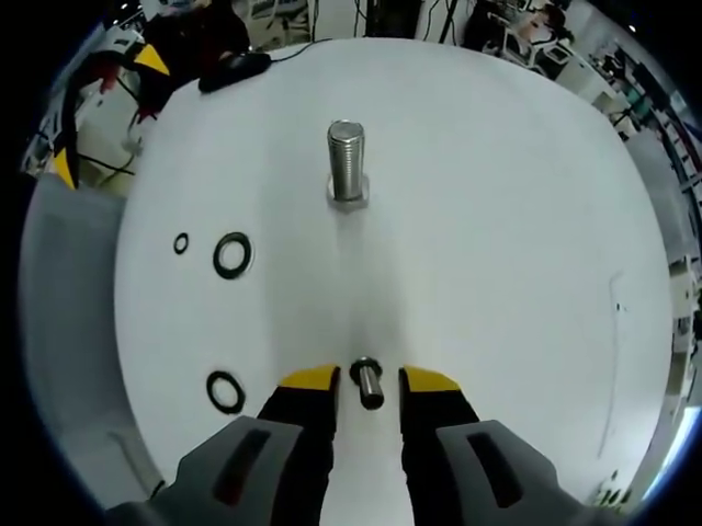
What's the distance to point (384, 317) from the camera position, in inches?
Its depth is about 5.8 in.

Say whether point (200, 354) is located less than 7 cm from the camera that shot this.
No.

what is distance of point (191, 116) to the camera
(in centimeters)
Roughly 19.2 cm from the viewpoint.

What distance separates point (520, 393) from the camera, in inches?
I'd estimate 5.3 in.

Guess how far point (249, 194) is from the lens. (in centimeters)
Maybe 16.5 cm.

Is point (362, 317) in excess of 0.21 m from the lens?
No.

